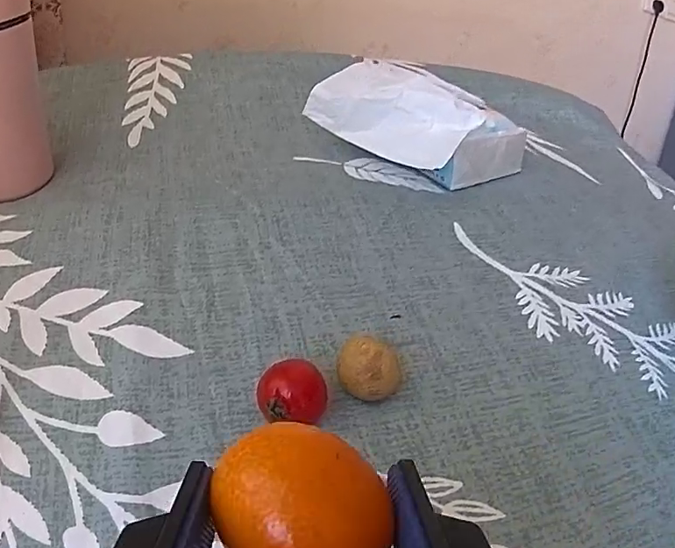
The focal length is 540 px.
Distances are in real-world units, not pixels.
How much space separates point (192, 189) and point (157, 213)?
35 millimetres

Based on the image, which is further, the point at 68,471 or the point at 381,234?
the point at 381,234

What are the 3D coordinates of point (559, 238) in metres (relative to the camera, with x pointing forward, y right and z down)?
(0.364, 0.159, -0.029)

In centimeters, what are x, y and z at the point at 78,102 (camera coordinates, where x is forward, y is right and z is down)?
(44.8, -23.8, -16.8)

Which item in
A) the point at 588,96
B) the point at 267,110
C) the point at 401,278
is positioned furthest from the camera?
the point at 588,96

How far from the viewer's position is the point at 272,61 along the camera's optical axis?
518 mm

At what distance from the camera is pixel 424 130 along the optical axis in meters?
0.371

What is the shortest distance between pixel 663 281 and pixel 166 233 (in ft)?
1.130

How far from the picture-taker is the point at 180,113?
445 millimetres

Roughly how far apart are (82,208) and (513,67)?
1255 mm

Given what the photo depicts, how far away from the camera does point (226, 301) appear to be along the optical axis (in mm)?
277

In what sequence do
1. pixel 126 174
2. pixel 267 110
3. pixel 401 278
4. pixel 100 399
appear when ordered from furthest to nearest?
pixel 267 110 → pixel 126 174 → pixel 401 278 → pixel 100 399

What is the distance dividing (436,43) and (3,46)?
3.684 feet

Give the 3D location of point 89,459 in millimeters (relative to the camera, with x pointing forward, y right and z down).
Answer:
(191, -99, 73)

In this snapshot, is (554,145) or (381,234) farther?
(554,145)

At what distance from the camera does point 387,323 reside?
277mm

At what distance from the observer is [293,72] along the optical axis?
0.511m

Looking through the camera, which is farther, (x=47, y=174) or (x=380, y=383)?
(x=47, y=174)

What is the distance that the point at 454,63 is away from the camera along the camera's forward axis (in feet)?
4.133

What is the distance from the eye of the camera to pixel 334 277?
0.985 ft

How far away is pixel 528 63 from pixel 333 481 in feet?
4.664

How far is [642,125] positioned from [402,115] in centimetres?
145.2

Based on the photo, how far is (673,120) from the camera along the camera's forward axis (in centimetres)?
143.5
